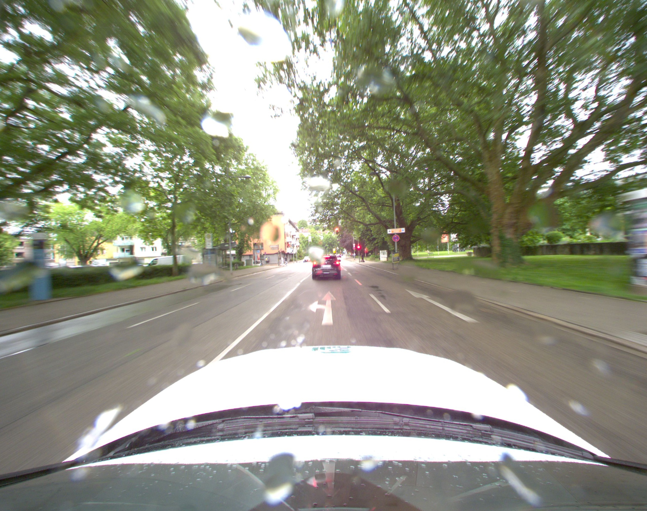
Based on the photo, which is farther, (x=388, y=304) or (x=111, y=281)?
(x=111, y=281)

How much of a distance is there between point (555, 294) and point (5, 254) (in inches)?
2910

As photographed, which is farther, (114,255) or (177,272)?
(114,255)

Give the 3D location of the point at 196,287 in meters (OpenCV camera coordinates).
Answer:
(-7.95, 2.00, 14.68)

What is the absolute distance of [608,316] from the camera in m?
5.14

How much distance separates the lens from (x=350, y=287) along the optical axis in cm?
1137

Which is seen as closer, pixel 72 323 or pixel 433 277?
pixel 72 323

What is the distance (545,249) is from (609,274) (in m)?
24.9

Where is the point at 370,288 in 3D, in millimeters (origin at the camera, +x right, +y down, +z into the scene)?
(1917, 1525, 10953)

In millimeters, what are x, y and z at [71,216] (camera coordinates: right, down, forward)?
(-38180, -5474, 36017)

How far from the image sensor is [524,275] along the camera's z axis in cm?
1078

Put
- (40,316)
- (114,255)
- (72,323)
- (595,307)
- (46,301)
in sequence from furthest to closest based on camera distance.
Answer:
(114,255) → (46,301) → (40,316) → (72,323) → (595,307)

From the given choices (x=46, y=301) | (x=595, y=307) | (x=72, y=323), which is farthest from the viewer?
(x=46, y=301)

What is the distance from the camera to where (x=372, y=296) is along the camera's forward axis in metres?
8.91

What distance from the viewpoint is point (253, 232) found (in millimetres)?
33500

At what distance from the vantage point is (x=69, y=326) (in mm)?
6438

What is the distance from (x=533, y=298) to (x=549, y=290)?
5.34 ft

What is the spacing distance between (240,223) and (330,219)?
42.0 ft

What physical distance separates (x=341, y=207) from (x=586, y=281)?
1083 inches

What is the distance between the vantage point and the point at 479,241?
30.5 metres

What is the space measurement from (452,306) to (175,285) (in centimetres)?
1561

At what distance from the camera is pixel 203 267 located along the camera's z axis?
80.3ft

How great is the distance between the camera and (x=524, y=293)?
8.05m
